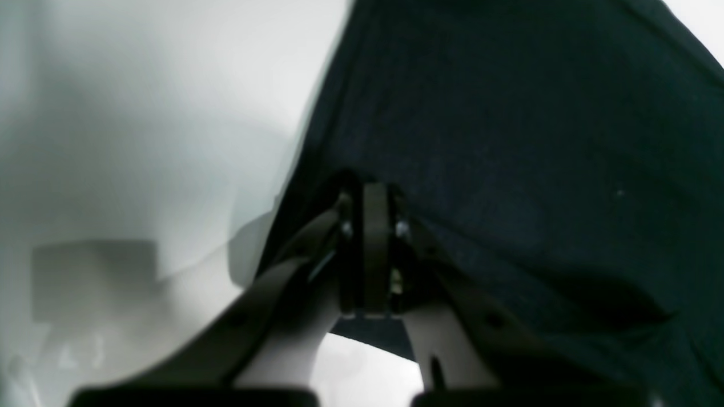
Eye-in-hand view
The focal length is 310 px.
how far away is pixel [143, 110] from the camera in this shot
It's about 15.7 cm away.
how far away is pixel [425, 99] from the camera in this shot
It's about 17.3 cm away.
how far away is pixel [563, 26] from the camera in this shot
It's about 20.2 cm away.
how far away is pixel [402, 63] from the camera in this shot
It's about 17.1 cm away.
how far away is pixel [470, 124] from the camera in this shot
It's about 17.8 cm away.
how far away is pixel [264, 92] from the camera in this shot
It's about 16.9 cm away.
